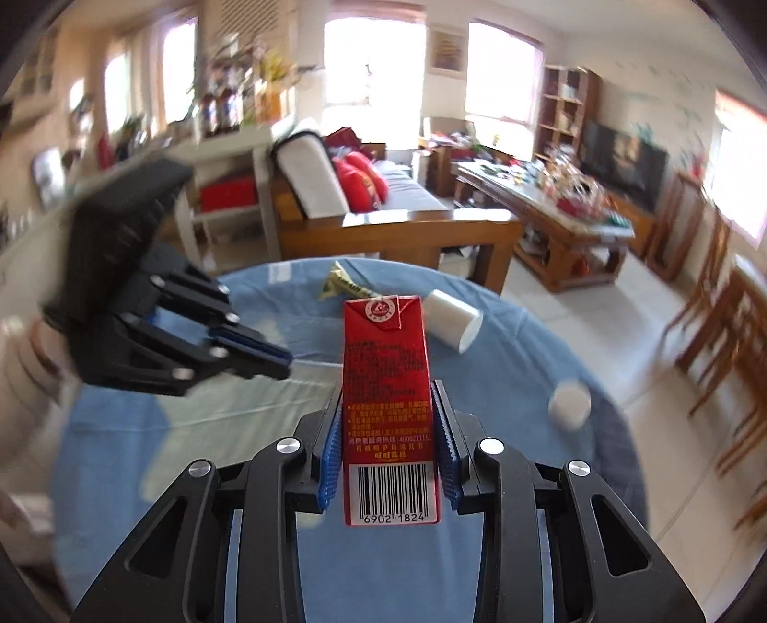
Input: narrower than 2 centimetres, the red cardboard carton?
Output: No
Input: Which lies at the greater depth: the white cylinder at pixel x=454, y=321 or the blue cloth?
Output: The white cylinder
Input: Guess how far the red cardboard carton is from the lens. Measure in cm.
Output: 9 centimetres
